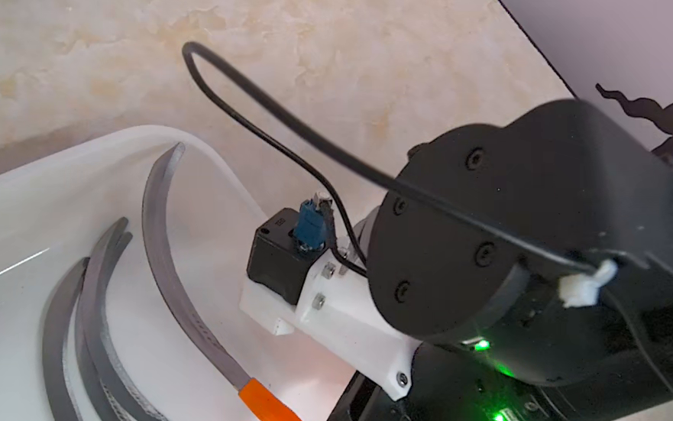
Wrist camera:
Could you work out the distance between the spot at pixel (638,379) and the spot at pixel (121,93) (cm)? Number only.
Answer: 43.0
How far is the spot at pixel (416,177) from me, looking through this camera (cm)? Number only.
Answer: 15.2
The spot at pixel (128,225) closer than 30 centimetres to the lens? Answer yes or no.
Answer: no
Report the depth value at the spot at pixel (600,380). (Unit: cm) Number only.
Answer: 16.9
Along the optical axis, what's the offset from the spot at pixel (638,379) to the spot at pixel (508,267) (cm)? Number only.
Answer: -4.2
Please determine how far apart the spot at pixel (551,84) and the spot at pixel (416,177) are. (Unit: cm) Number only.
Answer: 64.8
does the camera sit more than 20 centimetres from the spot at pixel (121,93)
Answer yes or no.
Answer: yes
